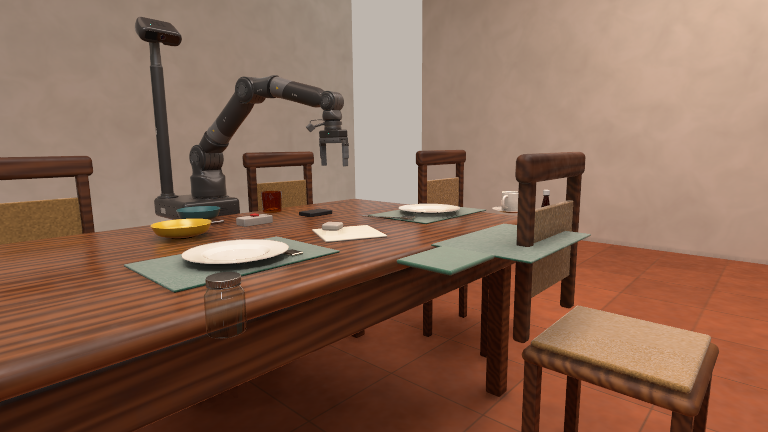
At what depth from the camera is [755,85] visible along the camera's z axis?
3.675m

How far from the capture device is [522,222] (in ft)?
3.932

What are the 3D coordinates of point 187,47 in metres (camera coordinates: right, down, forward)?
(-2.518, -2.159, 5.575)

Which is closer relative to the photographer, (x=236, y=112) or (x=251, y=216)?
(x=251, y=216)

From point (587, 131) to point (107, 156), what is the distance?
5383 mm

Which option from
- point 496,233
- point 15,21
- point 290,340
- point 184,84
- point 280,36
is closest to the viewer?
point 290,340

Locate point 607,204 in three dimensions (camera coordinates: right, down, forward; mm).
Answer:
(2350, -121, 4574)

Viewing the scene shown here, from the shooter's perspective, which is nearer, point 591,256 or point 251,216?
point 251,216

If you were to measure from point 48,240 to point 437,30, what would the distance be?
5313 millimetres

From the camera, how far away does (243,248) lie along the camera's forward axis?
1190 millimetres

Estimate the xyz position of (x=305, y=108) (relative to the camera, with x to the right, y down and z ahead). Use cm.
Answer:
(-126.6, -173.4, 701.7)

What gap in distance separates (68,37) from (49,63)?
35.2 cm

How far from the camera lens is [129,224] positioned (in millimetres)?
5281

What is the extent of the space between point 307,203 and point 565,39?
3.682 m

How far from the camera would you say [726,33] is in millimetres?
3760

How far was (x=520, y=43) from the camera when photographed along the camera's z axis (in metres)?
4.989

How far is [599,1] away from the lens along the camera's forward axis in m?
4.391

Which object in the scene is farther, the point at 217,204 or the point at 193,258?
the point at 217,204

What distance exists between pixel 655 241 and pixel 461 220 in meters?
3.577

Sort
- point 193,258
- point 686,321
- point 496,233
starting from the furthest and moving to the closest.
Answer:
point 686,321 → point 496,233 → point 193,258

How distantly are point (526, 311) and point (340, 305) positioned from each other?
0.545m

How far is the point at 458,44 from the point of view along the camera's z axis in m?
5.530

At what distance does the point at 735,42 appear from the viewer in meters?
3.727
